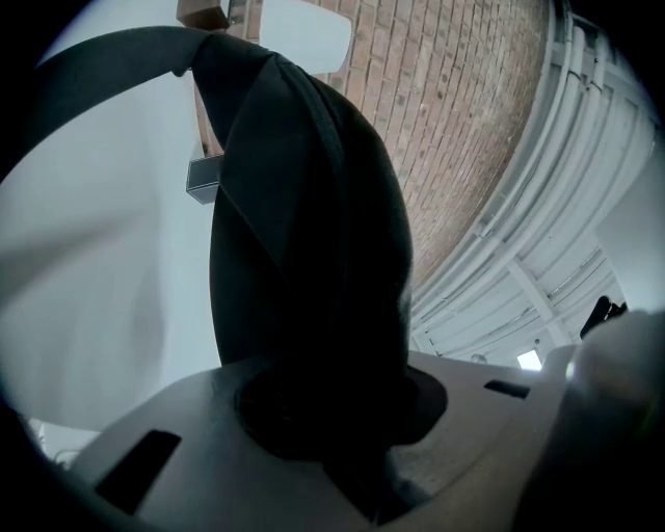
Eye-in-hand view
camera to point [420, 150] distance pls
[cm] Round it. About 53 cm.
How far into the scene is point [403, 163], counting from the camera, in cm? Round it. About 57 cm.
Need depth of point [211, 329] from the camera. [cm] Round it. About 35 cm.
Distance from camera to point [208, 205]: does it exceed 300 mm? Yes.
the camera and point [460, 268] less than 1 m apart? No.
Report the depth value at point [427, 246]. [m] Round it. About 1.14 m.
